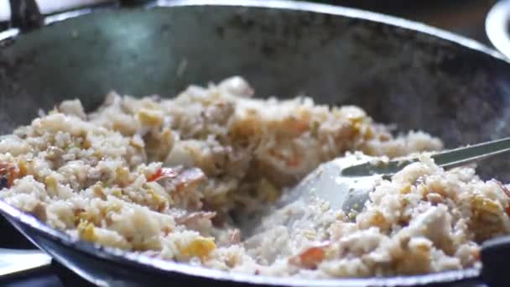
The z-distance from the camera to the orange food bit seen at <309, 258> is 61.6 cm.
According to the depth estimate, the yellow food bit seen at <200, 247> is 64.5 cm from the camera.
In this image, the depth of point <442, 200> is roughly 65.2 cm.
